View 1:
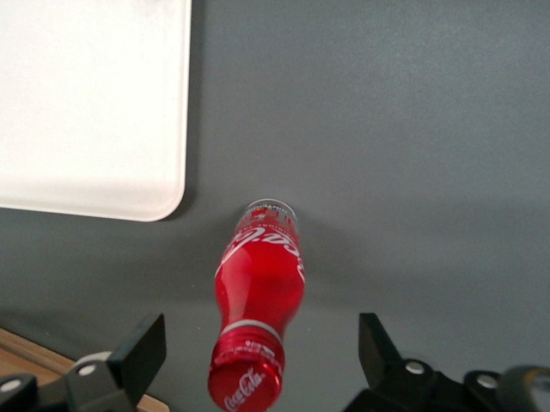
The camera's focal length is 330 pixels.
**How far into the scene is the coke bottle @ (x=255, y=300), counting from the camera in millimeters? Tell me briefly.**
147 millimeters or so.

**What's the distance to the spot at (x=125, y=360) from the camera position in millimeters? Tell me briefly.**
I'd say 106 millimeters.

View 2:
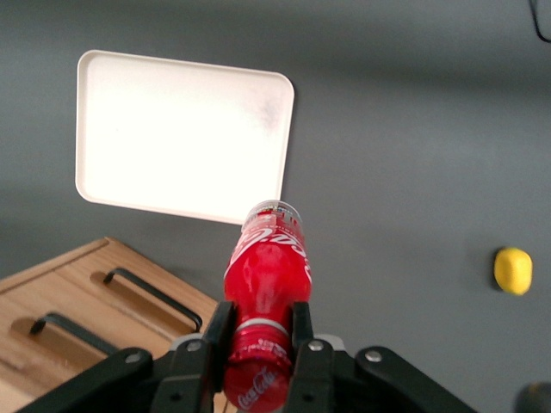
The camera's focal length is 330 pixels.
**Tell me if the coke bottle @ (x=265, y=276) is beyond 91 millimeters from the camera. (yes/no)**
Yes.

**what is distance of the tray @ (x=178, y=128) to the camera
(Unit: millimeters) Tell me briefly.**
About 587 millimeters.

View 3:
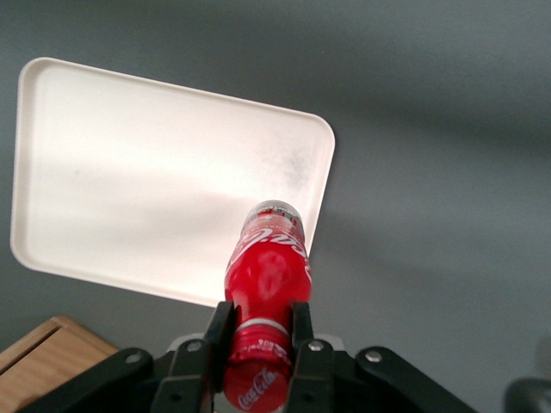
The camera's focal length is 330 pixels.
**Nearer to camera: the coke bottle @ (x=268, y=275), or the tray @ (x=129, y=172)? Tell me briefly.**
The coke bottle, it seems.

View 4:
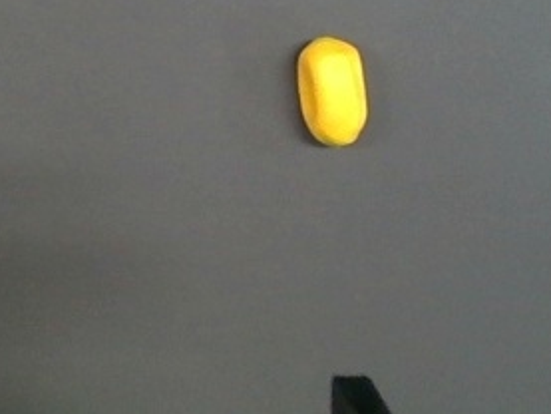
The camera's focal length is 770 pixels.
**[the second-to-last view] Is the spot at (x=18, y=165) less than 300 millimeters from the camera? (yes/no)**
No.

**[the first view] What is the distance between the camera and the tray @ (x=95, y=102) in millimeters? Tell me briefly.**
Close to 265 millimeters.

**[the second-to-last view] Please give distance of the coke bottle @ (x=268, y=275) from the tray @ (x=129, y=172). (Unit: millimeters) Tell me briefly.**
Best guess: 321 millimeters.

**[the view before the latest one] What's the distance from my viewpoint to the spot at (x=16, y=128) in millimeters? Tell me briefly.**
Looks like 406 millimeters.

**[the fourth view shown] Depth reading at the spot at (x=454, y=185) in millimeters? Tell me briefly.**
Its depth is about 646 millimeters.

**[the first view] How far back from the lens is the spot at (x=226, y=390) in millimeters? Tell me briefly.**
The spot at (x=226, y=390) sits about 117 millimeters away.

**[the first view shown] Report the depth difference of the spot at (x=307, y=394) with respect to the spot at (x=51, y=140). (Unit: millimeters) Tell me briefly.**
Around 64 millimeters, I think.

